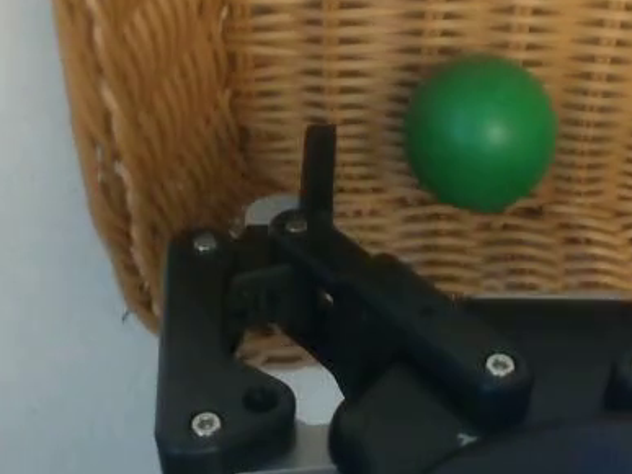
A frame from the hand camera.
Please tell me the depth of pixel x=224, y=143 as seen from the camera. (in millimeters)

309 millimeters

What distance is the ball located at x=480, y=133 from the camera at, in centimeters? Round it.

27 centimeters

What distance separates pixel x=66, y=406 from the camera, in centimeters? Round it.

41 centimeters

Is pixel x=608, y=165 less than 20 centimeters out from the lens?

No

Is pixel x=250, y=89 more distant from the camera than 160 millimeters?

Yes

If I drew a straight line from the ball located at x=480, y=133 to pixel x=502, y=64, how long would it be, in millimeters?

22 millimeters

